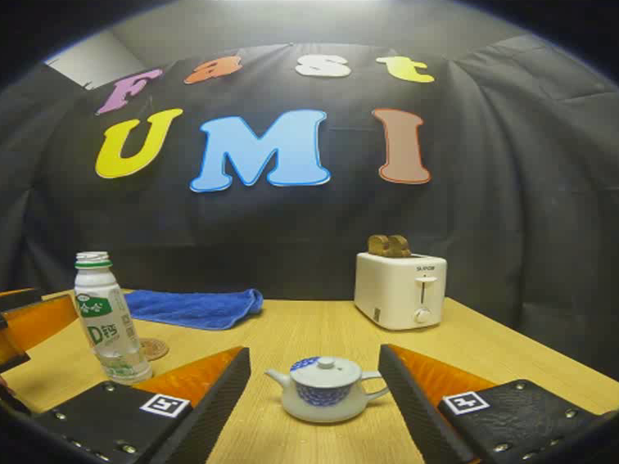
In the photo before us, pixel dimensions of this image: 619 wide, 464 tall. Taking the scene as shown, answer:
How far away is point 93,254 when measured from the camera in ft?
0.617

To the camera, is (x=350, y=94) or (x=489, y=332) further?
(x=350, y=94)

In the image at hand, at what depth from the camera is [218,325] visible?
0.423m

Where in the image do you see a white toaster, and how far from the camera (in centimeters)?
(401, 289), 40.1 centimeters

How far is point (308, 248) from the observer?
2.089 ft

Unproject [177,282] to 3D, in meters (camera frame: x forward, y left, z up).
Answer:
(0.642, 0.371, -0.155)

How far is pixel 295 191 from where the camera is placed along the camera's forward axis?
2.075ft

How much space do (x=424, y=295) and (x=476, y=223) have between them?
1.143 feet

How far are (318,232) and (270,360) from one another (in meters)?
0.388

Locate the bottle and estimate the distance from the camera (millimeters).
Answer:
(106, 319), 178 millimeters

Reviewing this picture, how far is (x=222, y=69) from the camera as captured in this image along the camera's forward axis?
68.8 centimetres

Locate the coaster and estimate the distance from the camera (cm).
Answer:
[153,349], 29.0 cm

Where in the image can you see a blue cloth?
(192, 307)

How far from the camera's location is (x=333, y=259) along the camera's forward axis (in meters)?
0.638

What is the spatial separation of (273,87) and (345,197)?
0.451 metres

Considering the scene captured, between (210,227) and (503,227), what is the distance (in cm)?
75.9

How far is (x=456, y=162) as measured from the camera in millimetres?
639

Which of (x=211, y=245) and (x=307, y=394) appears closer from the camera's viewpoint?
(x=307, y=394)

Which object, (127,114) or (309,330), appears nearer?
(309,330)

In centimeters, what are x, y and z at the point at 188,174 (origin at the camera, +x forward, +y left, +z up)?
(63.7, 32.6, 18.5)

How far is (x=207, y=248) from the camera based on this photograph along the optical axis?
0.636 metres

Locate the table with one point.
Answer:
(509, 348)
